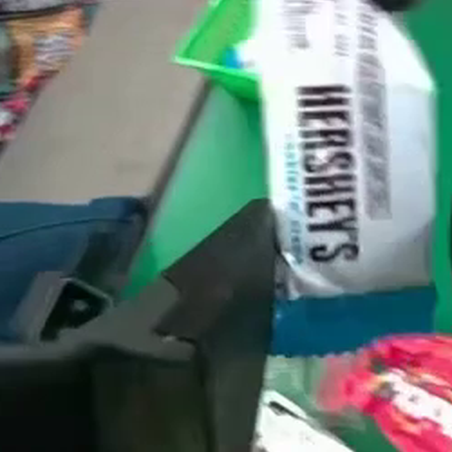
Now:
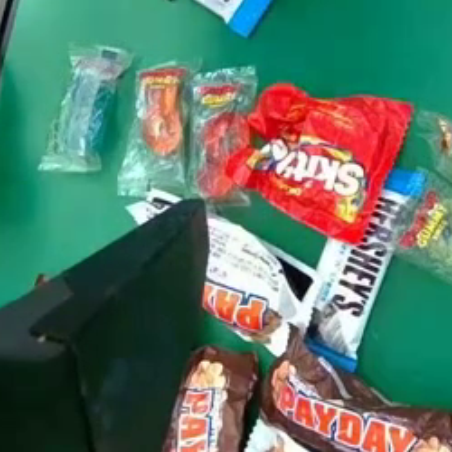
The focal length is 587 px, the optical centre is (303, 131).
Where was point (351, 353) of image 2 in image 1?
out of view
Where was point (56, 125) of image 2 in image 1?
hidden
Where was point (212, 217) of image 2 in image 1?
[325, 436]
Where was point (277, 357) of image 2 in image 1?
out of view
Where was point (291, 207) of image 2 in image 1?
[407, 445]
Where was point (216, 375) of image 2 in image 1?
out of view
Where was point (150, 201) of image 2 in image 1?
[268, 404]
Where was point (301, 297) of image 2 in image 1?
out of view
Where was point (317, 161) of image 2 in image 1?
[437, 403]
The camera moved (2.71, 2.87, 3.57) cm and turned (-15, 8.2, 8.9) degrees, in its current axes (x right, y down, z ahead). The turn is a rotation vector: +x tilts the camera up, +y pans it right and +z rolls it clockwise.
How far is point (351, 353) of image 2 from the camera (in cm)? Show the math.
In image 1: out of view, so can't triangulate
Estimated depth ≈ 24.0 cm
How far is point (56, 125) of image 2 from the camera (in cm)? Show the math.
In image 1: hidden, so can't triangulate
Estimated depth ≈ 32.5 cm
